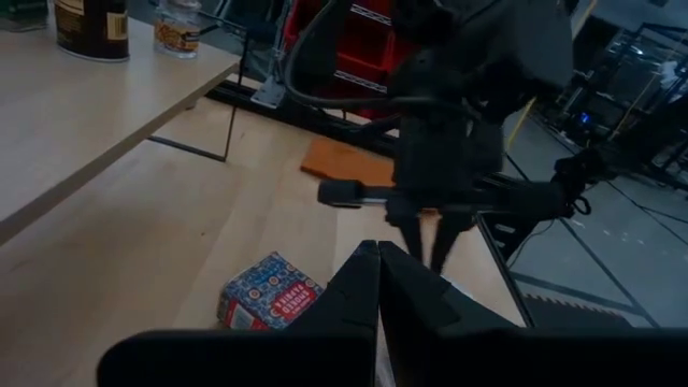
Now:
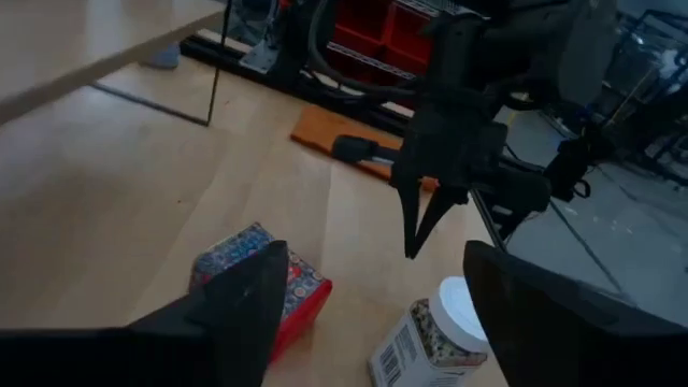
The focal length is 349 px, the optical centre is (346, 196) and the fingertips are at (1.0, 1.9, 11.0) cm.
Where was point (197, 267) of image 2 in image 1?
[225, 294]
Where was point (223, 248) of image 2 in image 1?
[246, 277]
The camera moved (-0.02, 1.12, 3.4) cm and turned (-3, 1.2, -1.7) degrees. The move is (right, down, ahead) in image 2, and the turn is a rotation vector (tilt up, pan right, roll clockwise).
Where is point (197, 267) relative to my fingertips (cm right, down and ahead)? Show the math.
Match in image 1: (225, 294)
Lens distortion: small
Corrected for the turn = (225, 294) rotated by (3, -1.2, 1.7) degrees = (216, 272)
Parallax in x = 216 - 197 = 19 px
Pixels from centre = 216 - 346 = -130 px
Depth = (focal length * move right - pixels from centre * move ahead) / parallax = (349 * (-0.02) - (-130) * 3.4) / 19 = (-6.98 - (-442)) / 19 = 435.02 / 19 = 22.9 cm
Right of the camera = (x - centre x) * depth / focal length = (197 - 346) * 22.9 / 349 = -9.8 cm
Down from the camera = (y - centre y) * depth / focal length = (267 - 196) * 22.9 / 349 = 4.7 cm
Offset = (right, down, depth) - fingertips = (-9.8, 4.7, 22.9) - (1.0, 1.9, 11.0) = (-10.8, 2.8, 11.9) cm
Between the fingers? no
